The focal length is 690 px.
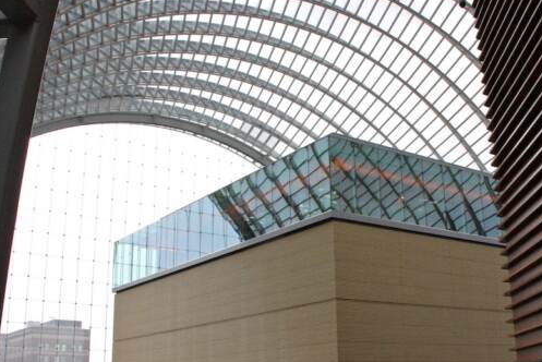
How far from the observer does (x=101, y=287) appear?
166 ft

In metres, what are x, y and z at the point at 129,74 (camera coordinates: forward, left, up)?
(50.07, 10.14, 7.61)

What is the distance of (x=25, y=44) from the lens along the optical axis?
5628 mm

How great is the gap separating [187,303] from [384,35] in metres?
28.8

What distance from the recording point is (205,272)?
22513 millimetres

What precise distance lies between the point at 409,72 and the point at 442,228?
3044 cm

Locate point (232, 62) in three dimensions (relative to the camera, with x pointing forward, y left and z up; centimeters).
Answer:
(5350, 292, 909)

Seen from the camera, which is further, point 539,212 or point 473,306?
point 473,306

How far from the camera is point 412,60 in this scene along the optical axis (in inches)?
1897

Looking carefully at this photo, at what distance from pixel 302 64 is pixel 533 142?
139 ft

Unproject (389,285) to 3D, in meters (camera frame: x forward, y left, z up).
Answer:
(18.28, -3.17, -2.78)

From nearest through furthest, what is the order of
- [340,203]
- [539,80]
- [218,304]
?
[539,80] → [340,203] → [218,304]

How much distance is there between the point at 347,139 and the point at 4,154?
1426cm

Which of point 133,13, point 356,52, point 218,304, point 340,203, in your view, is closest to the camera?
point 340,203

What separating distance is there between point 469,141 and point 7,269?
47899 mm

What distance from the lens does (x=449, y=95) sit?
49001 millimetres

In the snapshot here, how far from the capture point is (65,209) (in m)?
50.6

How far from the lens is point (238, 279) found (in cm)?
2071

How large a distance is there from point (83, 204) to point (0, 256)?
47709 mm

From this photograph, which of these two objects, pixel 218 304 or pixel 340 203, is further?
pixel 218 304

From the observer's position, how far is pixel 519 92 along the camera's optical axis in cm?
1126

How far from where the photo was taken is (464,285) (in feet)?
66.4

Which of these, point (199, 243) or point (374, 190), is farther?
point (199, 243)
